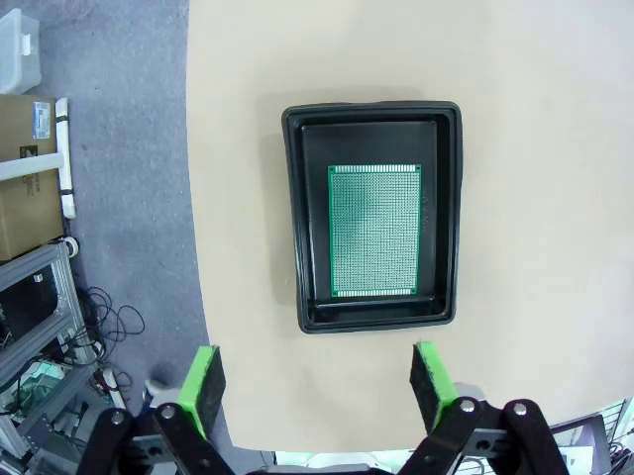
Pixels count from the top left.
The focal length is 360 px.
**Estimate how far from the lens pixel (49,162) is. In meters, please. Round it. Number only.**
1.04

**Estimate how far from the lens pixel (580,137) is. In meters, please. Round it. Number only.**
0.28

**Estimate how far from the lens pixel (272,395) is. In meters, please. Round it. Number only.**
0.37

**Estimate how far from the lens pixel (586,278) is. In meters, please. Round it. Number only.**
0.32

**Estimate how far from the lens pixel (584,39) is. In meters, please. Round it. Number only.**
0.25

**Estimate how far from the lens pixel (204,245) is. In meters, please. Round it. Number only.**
0.32

